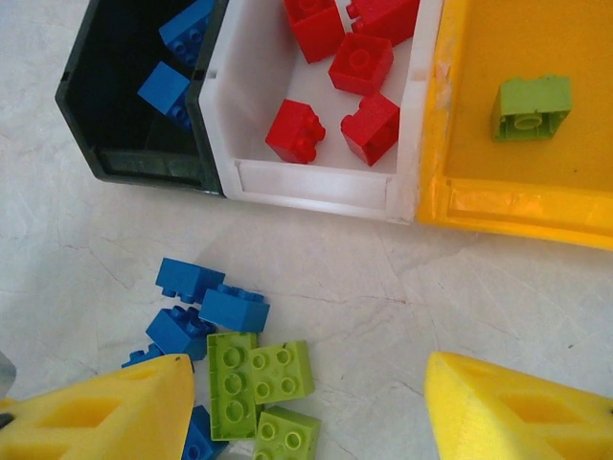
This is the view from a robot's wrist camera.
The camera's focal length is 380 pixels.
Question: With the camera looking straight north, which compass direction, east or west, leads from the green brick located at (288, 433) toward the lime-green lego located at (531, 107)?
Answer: east

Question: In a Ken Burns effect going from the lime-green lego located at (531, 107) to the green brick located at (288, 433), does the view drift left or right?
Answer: left

